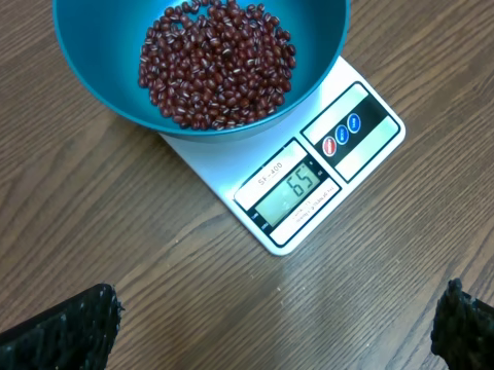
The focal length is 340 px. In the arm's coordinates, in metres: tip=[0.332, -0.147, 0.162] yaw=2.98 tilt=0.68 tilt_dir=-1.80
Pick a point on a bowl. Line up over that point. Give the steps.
Bowl: at (96, 62)
Where the gripper would land: (269, 276)
Error right in the picture ≈ -0.108 m
Error up in the picture ≈ 0.128 m
Picture right, in the arm's axes = (cos(yaw), sin(yaw)) = (cos(2.98), sin(2.98)) = (-0.987, 0.161)
Picture up, in the arm's axes = (-sin(yaw), cos(yaw)) = (-0.161, -0.987)
Move = error right * picture right + error up * picture up = -0.108 * (-0.987, 0.161) + 0.128 * (-0.161, -0.987) = (0.086, -0.144) m
New position = tip + move = (0.332, -0.147) + (0.086, -0.144) = (0.418, -0.291) m
Length of the move = sqrt(0.086^2 + (-0.144)^2) = 0.168 m
Already lined up (within 0.02 m)? 0.168 >= 0.02, so no
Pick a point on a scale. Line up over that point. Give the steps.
Scale: at (364, 139)
Where the gripper would land: (269, 276)
Error right in the picture ≈ 0.076 m
Error up in the picture ≈ 0.109 m
Picture right, in the arm's axes = (cos(yaw), sin(yaw)) = (cos(2.98), sin(2.98)) = (-0.987, 0.161)
Picture up, in the arm's axes = (-sin(yaw), cos(yaw)) = (-0.161, -0.987)
Move = error right * picture right + error up * picture up = 0.076 * (-0.987, 0.161) + 0.109 * (-0.161, -0.987) = (-0.093, -0.095) m
New position = tip + move = (0.332, -0.147) + (-0.093, -0.095) = (0.239, -0.242) m
Length of the move = sqrt((-0.093)^2 + (-0.095)^2) = 0.133 m
Already lined up (within 0.02 m)? 0.133 >= 0.02, so no
